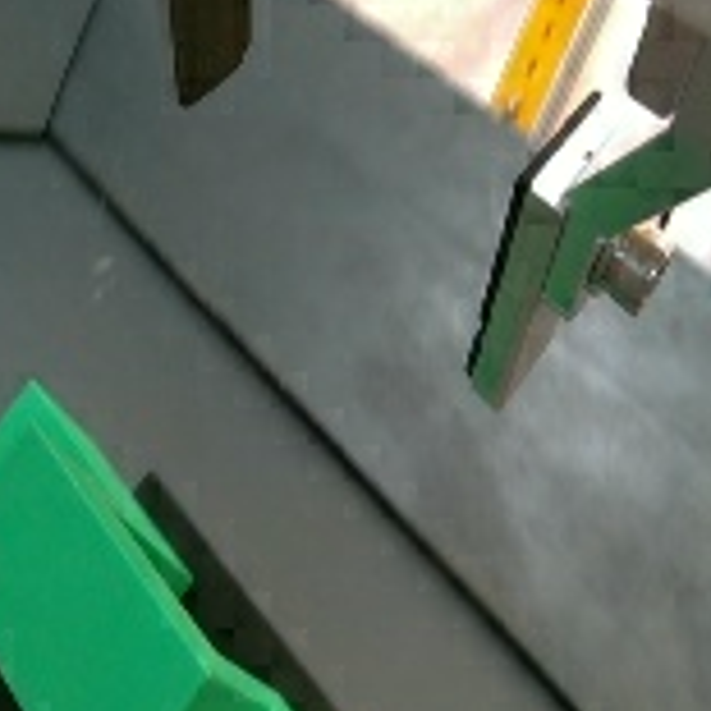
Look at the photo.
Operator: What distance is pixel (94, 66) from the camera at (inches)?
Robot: 20.1 in.
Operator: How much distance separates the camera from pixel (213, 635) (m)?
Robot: 0.239 m.
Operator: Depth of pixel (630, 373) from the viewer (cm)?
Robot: 40.5 cm.
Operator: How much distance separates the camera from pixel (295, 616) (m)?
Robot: 0.305 m.
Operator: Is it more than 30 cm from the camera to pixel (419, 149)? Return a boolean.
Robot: True
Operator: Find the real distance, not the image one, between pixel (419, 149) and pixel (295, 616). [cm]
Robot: 25.1 cm.
